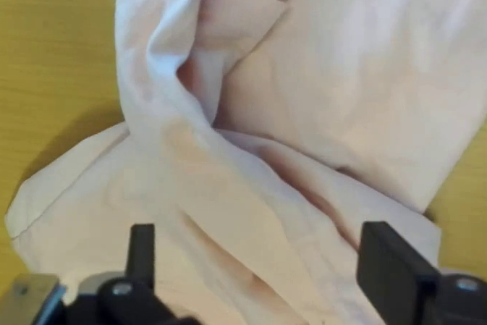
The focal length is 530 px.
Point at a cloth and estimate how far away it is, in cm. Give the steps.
Pixel: (319, 50)
Edge pixels: (116, 12), (456, 160)
Apparent size = √((456 − 116)² + (160 − 12)²) = 371 px
Real size ≈ 19.3 cm
Depth = focal length × real size / apparent size = 530 × 19.3 / 371 = 27.6 cm
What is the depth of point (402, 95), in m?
0.275
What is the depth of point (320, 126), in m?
0.291
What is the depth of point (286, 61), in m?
0.279
